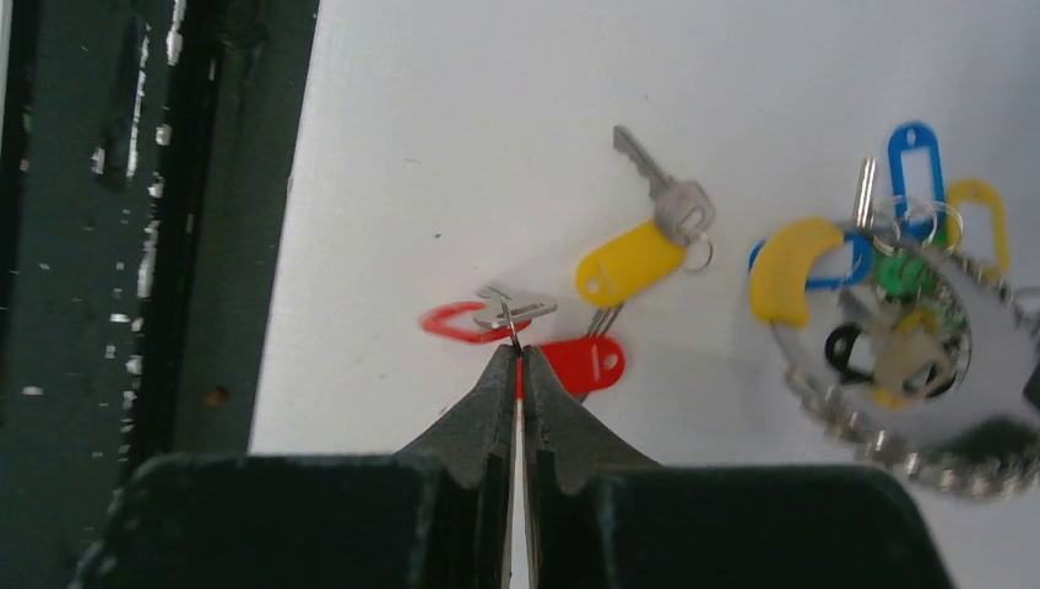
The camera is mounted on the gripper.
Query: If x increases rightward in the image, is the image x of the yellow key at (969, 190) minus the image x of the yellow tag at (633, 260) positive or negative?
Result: positive
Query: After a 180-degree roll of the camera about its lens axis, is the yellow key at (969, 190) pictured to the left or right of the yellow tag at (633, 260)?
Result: left
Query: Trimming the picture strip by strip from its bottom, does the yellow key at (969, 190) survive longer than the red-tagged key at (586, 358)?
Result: yes
